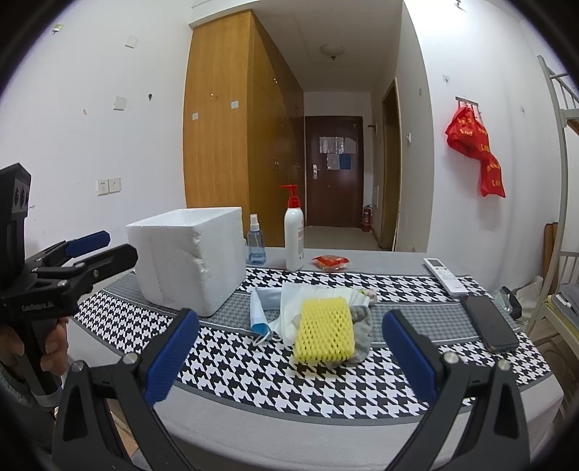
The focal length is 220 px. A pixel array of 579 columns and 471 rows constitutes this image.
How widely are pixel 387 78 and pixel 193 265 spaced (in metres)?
2.844

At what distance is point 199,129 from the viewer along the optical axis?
1.476 m

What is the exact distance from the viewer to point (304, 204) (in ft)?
12.915

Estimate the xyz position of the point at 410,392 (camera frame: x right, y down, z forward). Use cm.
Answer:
(14.0, 16.9, 18.8)

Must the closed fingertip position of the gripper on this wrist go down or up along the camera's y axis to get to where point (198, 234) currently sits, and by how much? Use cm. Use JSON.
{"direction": "up", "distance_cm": 5.5}

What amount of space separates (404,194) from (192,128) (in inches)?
76.21

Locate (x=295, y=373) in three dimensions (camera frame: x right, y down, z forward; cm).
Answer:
(0.6, 15.6, 24.0)

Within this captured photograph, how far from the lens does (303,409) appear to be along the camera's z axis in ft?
0.620

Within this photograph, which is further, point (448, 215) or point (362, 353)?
point (448, 215)

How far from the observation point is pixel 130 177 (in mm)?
1091

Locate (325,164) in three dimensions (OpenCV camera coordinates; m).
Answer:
(0.639, -1.456, 3.731)

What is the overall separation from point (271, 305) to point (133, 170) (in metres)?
1.351

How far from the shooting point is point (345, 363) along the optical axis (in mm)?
251

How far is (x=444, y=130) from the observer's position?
101.3 cm

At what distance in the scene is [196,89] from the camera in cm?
136.4

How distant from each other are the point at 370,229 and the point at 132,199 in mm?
3499

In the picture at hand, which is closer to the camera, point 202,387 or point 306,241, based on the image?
point 202,387

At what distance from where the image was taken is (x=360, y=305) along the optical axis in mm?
339

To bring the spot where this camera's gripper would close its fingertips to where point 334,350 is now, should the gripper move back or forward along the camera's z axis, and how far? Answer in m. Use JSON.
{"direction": "forward", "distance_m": 0.094}

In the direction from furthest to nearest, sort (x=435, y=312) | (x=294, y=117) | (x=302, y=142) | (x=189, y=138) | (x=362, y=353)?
(x=302, y=142)
(x=294, y=117)
(x=189, y=138)
(x=435, y=312)
(x=362, y=353)

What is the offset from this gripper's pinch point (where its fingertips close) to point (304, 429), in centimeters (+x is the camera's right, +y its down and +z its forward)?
(1.3, 14.4, 3.5)

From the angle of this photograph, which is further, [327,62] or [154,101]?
[327,62]

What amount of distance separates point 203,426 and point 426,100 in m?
1.782

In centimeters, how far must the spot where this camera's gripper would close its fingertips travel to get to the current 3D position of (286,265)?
39.9

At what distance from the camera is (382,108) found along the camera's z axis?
2.323 m

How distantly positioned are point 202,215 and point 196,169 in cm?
136.7

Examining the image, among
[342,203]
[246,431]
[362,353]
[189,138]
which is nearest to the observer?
[246,431]
